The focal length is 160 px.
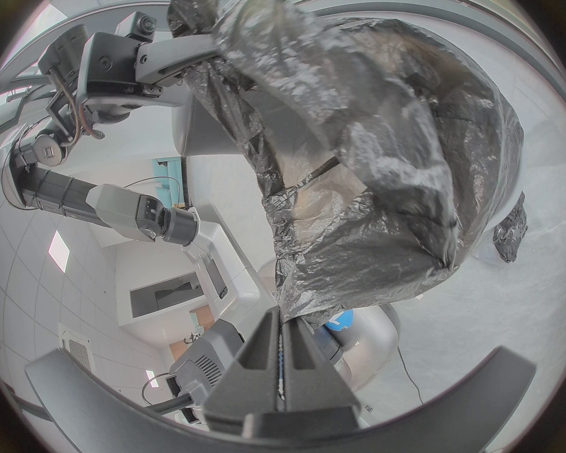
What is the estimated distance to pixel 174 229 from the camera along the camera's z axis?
0.323m

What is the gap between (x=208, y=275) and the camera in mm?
335

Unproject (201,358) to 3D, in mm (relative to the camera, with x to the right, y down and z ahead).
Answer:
(-123, 202, 184)

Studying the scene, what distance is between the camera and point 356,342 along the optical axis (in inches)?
11.16

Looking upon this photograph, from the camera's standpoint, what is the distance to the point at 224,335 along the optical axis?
19.3cm

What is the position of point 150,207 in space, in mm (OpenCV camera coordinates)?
(-287, -40, 282)

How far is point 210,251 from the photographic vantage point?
0.351 meters

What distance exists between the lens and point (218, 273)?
12.59 inches

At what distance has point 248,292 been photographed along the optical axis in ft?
0.888

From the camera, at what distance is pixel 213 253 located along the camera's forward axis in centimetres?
34.4

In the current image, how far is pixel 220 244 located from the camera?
1.129 feet
